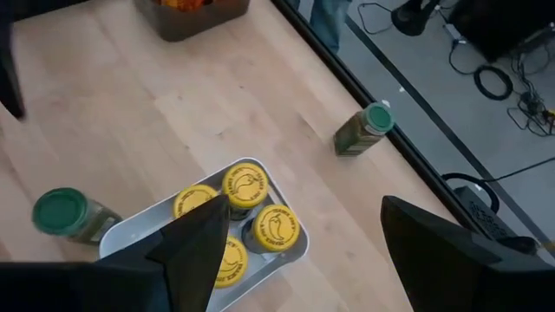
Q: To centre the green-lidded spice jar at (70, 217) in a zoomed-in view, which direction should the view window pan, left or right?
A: Left
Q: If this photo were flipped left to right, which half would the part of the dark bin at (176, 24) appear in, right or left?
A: Right
